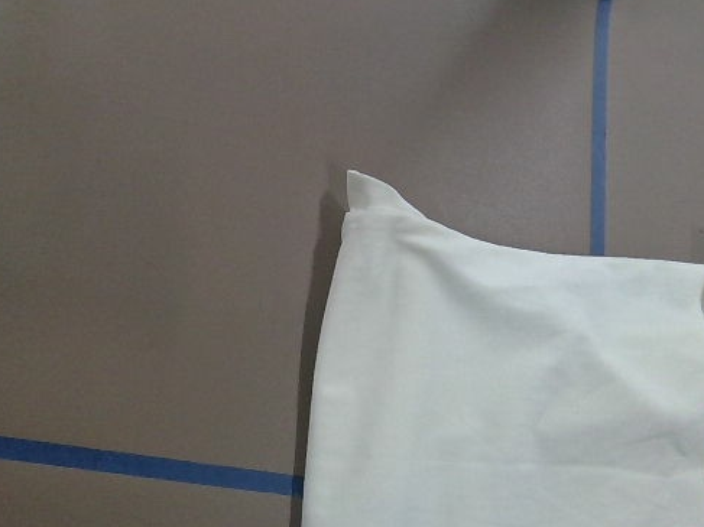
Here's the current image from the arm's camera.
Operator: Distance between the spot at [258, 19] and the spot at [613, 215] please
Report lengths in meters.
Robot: 0.245 meters
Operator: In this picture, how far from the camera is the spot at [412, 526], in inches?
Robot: 13.0 inches
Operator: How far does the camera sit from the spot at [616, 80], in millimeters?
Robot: 450 millimeters
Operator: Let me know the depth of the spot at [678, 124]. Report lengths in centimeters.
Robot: 45.2 centimeters
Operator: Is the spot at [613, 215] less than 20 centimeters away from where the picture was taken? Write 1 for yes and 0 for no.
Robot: 0
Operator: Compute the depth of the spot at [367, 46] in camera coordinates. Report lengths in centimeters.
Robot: 41.0 centimeters
